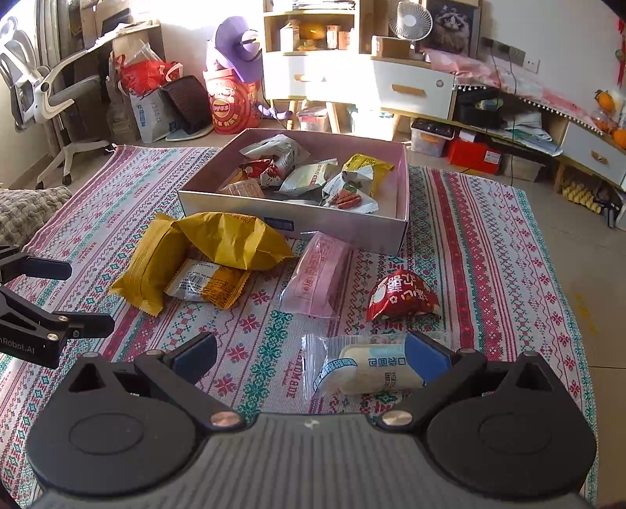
Operator: Do you think point (404, 152) or point (320, 155) is closer to the camera?
Robot: Point (404, 152).
Operator: Do you think point (248, 19) or point (193, 351) is closer to the camera?
Robot: Point (193, 351).
Operator: Do you think point (360, 230) or point (305, 78) is closer to the camera?
Robot: Point (360, 230).
Operator: what depth is point (153, 341) at
Robot: ~22.2 centimeters.
Operator: how far between point (404, 152) and point (248, 19)
Robot: ~124.3 centimeters.
